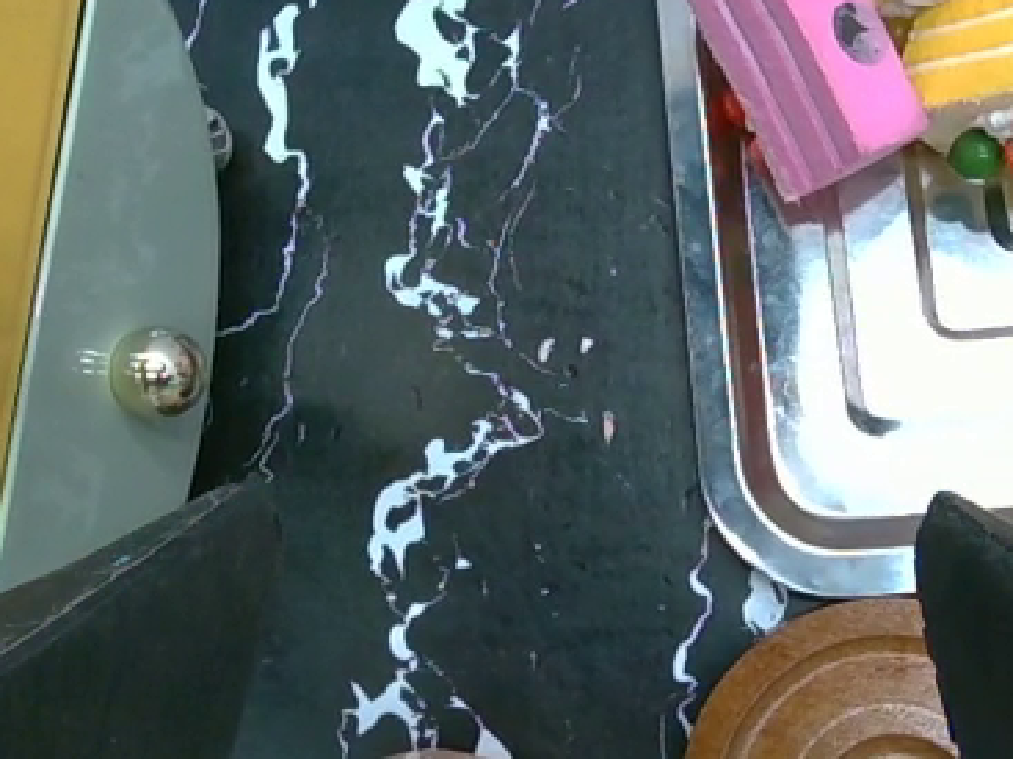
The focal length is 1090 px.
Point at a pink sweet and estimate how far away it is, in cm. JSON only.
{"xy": [793, 28], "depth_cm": 26.5}
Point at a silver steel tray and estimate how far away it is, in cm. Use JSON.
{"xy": [884, 360], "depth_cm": 29.4}
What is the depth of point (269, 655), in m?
0.311
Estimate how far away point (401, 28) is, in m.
0.335
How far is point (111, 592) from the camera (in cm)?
10.3
